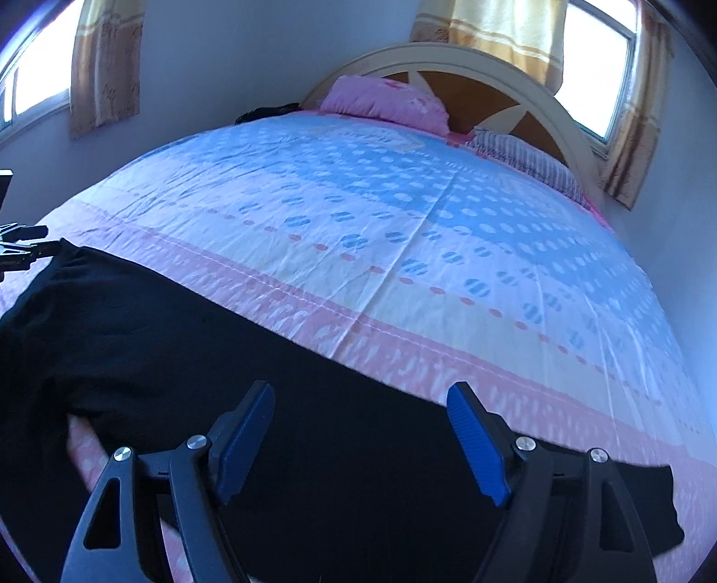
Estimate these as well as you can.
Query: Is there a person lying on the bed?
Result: No, nobody is.
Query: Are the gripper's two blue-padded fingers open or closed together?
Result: The two fingers are apart, so the gripper is open.
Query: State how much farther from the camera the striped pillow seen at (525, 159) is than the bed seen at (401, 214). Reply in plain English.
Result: Close to 59.4 centimeters.
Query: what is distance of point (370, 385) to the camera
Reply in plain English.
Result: Approximately 18.7 centimeters.
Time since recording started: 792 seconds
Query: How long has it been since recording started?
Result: 792 seconds
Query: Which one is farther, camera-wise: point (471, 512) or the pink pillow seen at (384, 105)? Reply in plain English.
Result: the pink pillow seen at (384, 105)
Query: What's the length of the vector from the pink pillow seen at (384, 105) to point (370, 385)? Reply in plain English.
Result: It's about 118.3 centimeters.
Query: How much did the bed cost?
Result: I can't tell the bed's price from a photo.
